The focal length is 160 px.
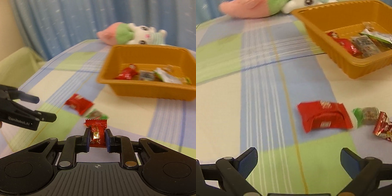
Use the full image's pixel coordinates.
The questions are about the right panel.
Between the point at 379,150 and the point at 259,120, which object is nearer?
the point at 379,150

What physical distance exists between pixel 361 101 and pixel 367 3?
0.304 m

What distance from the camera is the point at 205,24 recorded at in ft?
1.825

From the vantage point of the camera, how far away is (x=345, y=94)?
0.806 ft

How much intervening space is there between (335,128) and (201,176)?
0.176 m

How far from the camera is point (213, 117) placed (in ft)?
0.794

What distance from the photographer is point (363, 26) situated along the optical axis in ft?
1.233

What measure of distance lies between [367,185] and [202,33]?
0.621 metres

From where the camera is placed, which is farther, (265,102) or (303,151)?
(265,102)

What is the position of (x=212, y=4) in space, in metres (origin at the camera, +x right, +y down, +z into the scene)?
(-0.366, -0.425, 0.574)

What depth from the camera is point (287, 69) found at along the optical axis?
0.296 meters

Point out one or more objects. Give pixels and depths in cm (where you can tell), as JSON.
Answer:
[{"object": "green-ended candy", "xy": [366, 115], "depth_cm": 20.0}, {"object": "red foil candy", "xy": [391, 132], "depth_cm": 17.9}, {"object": "red packet", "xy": [324, 116], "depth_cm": 19.7}, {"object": "orange tray", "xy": [366, 69]}]

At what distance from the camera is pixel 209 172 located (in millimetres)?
82

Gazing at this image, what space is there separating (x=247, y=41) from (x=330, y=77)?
0.762ft

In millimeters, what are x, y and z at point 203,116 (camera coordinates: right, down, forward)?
(-155, 29, 245)

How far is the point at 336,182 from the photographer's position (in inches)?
6.46

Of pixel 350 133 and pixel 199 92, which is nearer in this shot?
pixel 350 133

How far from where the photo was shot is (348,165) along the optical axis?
0.111 metres
